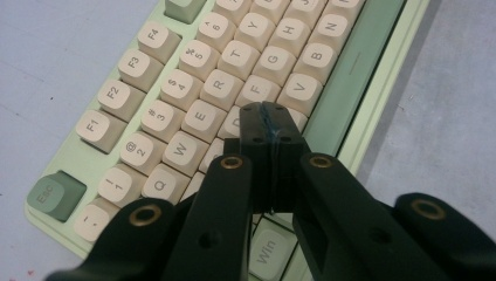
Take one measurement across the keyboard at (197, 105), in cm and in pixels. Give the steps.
Real size ≈ 19.3 cm
Edge pixels: (60, 148), (412, 38)
Apparent size = √((412 - 60)² + (148 - 38)²) = 369 px
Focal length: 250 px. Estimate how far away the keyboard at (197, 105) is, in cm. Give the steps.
Distance = focal length · real size / apparent size = 250 · 19.3 / 369 = 13.1 cm
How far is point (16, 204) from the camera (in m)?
0.164
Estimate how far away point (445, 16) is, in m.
0.151
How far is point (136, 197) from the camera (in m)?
0.120
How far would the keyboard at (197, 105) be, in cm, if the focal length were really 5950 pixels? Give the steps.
Distance = focal length · real size / apparent size = 5950 · 19.3 / 369 = 311.2 cm
